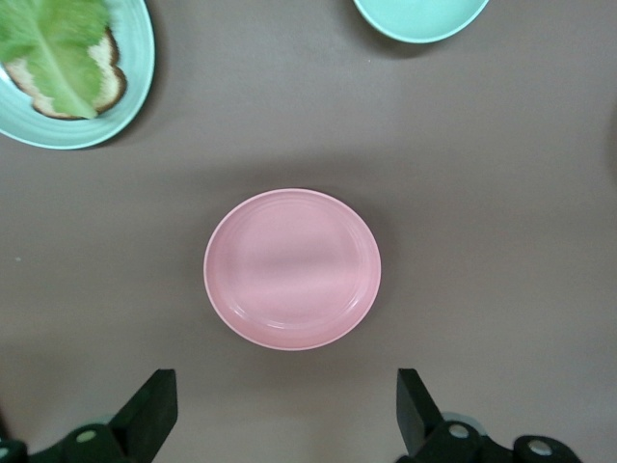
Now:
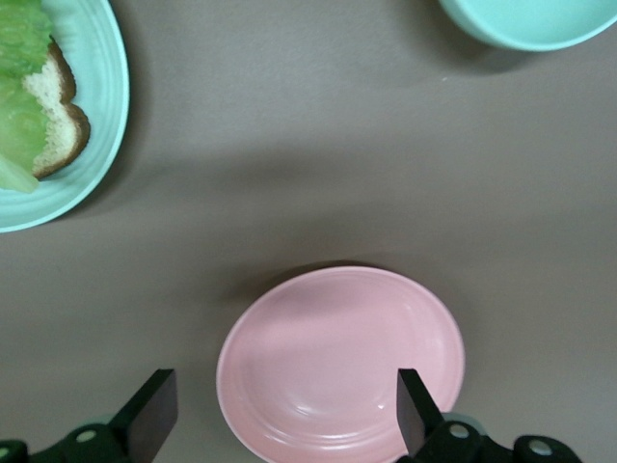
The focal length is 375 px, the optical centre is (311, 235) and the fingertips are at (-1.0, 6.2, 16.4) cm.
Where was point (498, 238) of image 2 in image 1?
[410, 180]
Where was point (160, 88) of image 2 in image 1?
[174, 59]
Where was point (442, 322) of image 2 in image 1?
[369, 244]
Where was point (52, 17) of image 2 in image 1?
[107, 9]
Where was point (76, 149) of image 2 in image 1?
[117, 96]
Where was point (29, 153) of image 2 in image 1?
[89, 96]
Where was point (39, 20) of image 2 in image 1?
[100, 11]
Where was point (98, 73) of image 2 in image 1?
[134, 47]
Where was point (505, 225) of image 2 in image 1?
[415, 170]
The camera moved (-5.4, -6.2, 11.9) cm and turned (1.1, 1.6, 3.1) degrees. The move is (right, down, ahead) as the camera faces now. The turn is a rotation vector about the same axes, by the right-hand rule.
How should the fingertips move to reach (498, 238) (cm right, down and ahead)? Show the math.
In image 1: (410, 180)
Lens distortion: small
Without the rotation = (410, 180) rotated by (-1.1, -1.6, -3.1) degrees = (396, 183)
Parallax in x = 396 − 498 = -102 px
Pixels from centre = 396 − 311 = 85 px
Depth = (focal length × move right − pixels from centre × move ahead) / parallax = (375 × (-5.4) − 85 × 11.9) / (-102) = (-2025 − 1011.5) / (-102) = -3036.5 / (-102) = 29.8 cm
Right of the camera = (x − centre x) × depth / focal length = (498 − 311) × 29.8 / 375 = 14.9 cm
Down from the camera = (y − centre y) × depth / focal length = (238 − 235) × 29.8 / 375 = 0.2 cm
Offset = (right, down, depth) − fingertips = (14.9, 0.2, 29.8) − (-1.0, 6.2, 16.4) = (15.9, -6.0, 13.4) cm
Would the fingertips close on that exact spot? no
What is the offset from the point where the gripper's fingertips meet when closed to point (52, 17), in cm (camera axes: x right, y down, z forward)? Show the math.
In image 1: (107, 9)
Lens distortion: small
Without the rotation = (107, 9) rotated by (-1.1, -1.6, -3.1) degrees = (84, 27)
Parallax in x = 84 − 52 = 32 px
Pixels from centre = 84 − 311 = -227 px
Depth = (focal length × move right − pixels from centre × move ahead) / parallax = (375 × (-5.4) − (-227) × 11.9) / 32 = (-2025 − (-2701.3)) / 32 = 676.3 / 32 = 21.1 cm
Right of the camera ≈ -14.7 cm
Down from the camera ≈ -12.4 cm
Offset = (right, down, depth) − fingertips = (-14.7, -12.4, 21.1) − (-1.0, 6.2, 16.4) = (-13.7, -18.6, 4.7) cm
Would the fingertips close on that exact spot? no
